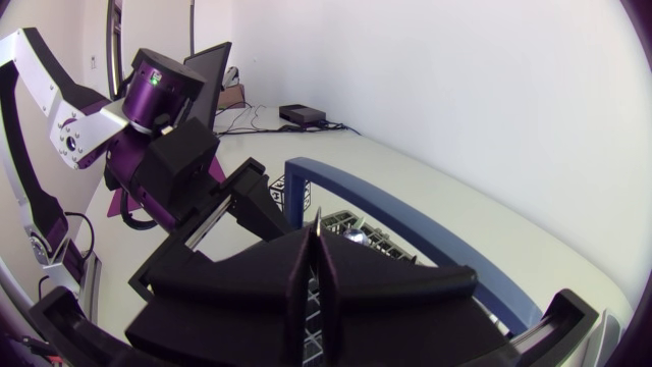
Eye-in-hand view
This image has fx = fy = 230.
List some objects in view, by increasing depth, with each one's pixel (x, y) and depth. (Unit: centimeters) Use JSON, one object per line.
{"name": "black monitor", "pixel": [210, 63], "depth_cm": 77.4}
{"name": "brown cardboard box", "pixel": [233, 96], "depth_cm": 202.2}

